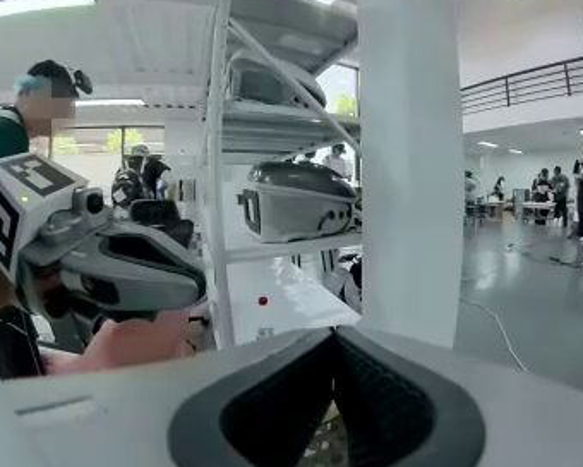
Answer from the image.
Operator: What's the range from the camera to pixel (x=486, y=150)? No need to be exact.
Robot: 17 feet
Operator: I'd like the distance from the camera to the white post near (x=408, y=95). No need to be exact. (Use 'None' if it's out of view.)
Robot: 2 feet
